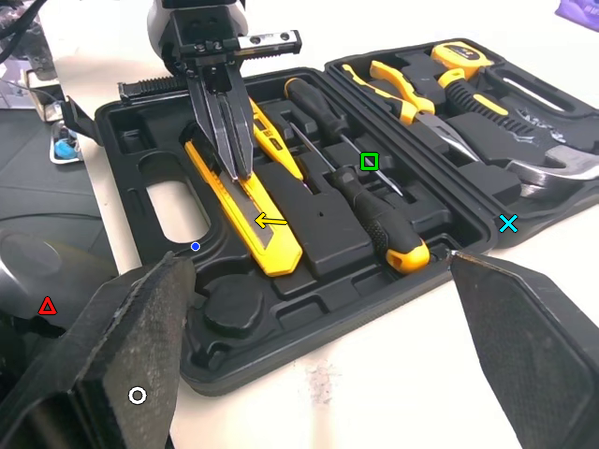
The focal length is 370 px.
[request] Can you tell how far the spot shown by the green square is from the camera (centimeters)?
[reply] 26.3 cm
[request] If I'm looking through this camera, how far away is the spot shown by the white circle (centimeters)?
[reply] 6.2 cm
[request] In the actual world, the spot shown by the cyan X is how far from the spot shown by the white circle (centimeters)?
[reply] 22.9 cm
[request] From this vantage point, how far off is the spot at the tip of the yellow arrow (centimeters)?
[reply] 21.5 cm
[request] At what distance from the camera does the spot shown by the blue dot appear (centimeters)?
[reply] 19.9 cm
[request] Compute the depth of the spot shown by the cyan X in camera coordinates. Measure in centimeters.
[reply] 22.5 cm
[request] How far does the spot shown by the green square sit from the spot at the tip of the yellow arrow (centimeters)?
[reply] 9.9 cm
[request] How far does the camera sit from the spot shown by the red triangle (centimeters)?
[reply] 36.2 cm
